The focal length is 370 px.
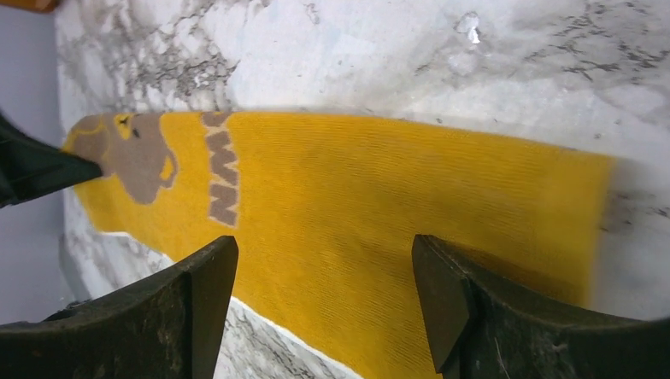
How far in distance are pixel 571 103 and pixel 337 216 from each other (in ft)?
0.350

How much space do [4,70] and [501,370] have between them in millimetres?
771

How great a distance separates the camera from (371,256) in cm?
17.0

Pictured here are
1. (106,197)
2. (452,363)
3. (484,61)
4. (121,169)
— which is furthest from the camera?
(106,197)

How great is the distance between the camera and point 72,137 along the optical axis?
1.501ft

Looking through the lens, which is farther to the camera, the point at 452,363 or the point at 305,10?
the point at 305,10

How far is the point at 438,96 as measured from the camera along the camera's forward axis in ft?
0.471

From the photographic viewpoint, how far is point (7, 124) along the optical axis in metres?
0.386

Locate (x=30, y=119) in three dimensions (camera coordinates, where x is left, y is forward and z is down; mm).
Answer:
(503, 618, -115)

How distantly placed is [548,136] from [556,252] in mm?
37

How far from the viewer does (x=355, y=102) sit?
0.173 m

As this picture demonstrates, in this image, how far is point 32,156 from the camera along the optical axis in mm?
389

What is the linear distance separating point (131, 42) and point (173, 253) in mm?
210

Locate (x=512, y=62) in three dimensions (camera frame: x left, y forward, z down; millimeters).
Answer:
(-60, 123, -43)

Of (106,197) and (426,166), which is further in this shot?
(106,197)

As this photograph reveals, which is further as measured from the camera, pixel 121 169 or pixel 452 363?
pixel 121 169

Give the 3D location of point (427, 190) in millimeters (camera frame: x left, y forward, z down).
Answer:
(-37, 145, 1)

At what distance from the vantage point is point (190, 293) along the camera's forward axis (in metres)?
0.100

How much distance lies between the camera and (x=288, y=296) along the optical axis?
8.48 inches

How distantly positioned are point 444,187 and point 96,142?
0.424 metres

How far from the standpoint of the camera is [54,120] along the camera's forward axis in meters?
0.640

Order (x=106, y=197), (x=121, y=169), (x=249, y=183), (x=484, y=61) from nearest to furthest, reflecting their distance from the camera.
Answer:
(x=484, y=61)
(x=249, y=183)
(x=121, y=169)
(x=106, y=197)

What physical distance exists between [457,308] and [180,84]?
0.909 feet
